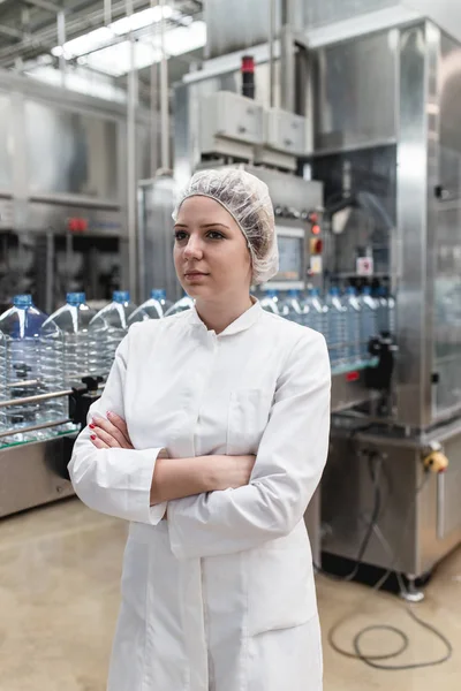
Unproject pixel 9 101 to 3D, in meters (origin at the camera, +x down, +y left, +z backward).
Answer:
(-1.24, 1.12, -3.21)

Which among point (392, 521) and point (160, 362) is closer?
point (160, 362)

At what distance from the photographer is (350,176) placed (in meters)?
2.87

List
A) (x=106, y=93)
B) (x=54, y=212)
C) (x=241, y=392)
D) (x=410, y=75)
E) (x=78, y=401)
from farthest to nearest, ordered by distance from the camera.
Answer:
(x=106, y=93) → (x=54, y=212) → (x=410, y=75) → (x=78, y=401) → (x=241, y=392)

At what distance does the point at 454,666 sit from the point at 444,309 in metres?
1.41

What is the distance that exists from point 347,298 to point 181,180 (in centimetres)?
91

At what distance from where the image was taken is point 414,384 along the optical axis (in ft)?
8.47

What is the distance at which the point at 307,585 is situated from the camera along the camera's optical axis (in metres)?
1.20

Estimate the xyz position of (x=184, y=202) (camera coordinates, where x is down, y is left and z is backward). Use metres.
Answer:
(-0.27, 0.09, -1.20)

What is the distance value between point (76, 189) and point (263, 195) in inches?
101

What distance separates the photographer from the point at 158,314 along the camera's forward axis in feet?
6.71

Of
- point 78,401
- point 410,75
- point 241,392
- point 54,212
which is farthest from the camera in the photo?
point 54,212

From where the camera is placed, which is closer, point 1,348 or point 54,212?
point 1,348

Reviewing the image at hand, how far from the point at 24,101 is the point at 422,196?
2.09 m

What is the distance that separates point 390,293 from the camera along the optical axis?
107 inches

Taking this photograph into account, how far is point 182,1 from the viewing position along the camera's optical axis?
4.34m

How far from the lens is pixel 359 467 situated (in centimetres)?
282

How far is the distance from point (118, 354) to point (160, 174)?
1.83 meters

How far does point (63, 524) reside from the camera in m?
3.59

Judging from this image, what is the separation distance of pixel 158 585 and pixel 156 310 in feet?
3.44

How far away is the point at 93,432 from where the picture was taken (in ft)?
3.86

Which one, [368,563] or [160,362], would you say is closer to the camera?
[160,362]

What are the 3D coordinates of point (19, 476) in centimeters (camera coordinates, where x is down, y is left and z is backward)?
(27, 44, -132)
